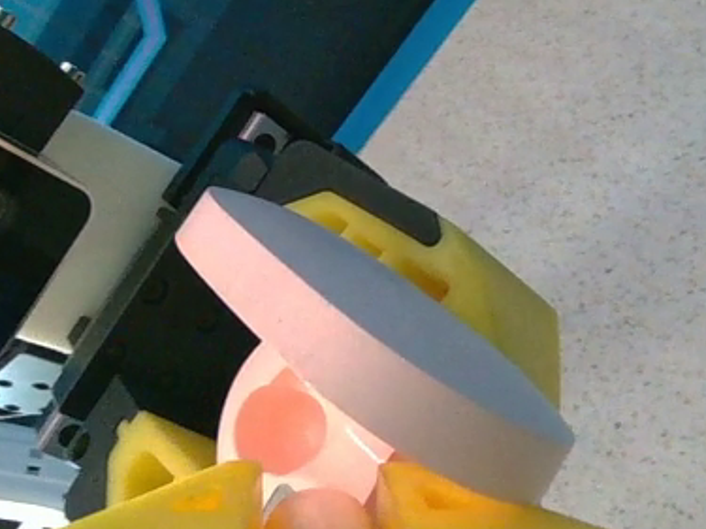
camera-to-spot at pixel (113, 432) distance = 14.0 cm
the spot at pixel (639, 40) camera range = 52.4 cm
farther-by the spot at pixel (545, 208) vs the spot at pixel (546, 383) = 40.2 cm
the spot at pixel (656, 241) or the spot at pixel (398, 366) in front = The spot at pixel (398, 366)
